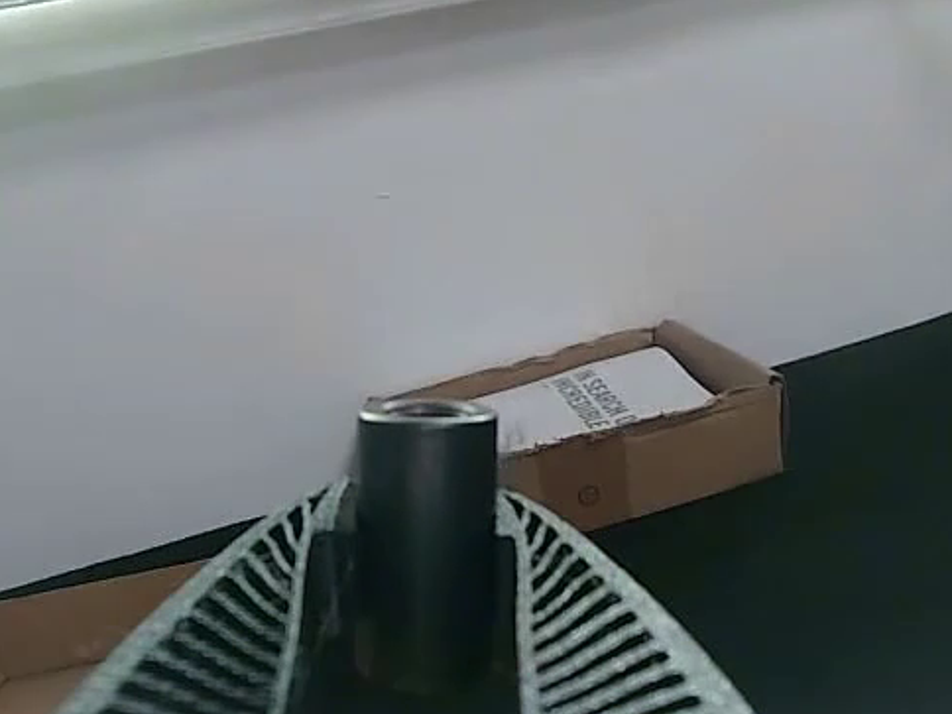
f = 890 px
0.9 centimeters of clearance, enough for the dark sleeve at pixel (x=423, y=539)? No.
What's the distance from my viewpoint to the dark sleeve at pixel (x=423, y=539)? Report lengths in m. I'd say 0.123 meters.
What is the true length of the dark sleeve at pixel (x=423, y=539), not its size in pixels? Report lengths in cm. My estimate is 4.1 centimeters.
